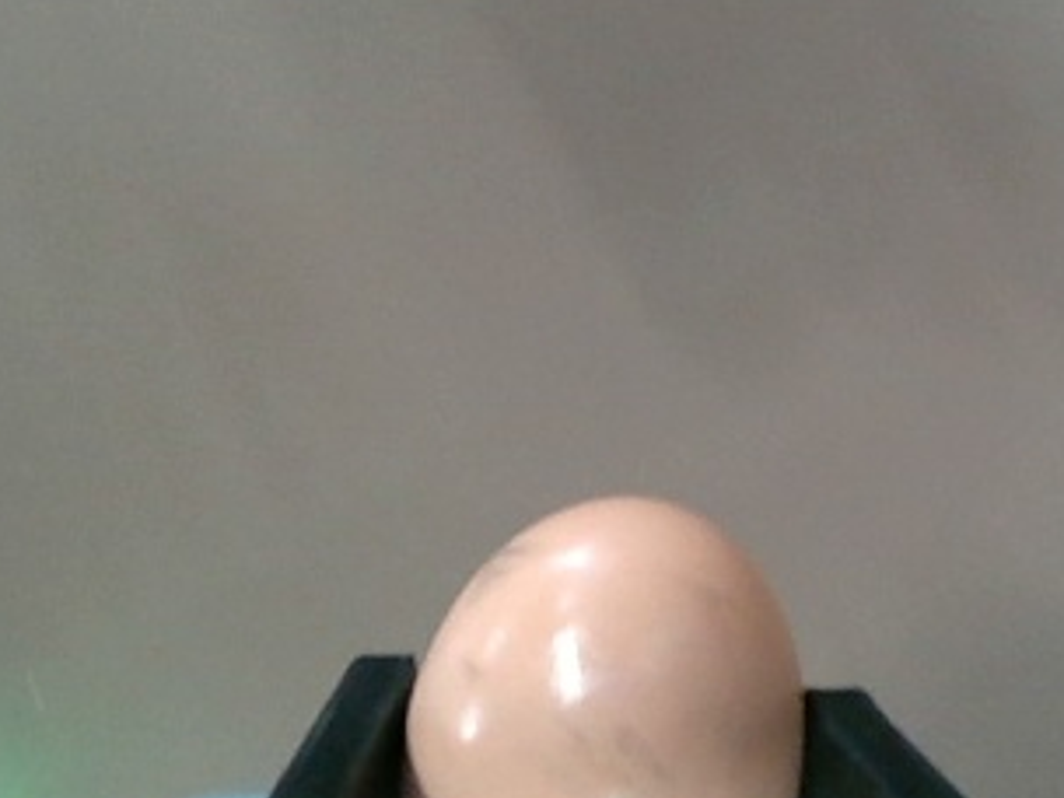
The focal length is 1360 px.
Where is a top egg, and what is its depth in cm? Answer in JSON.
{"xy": [603, 733], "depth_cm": 13.6}
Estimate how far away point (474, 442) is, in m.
0.331
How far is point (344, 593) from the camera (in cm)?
36.1
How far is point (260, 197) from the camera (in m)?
0.362
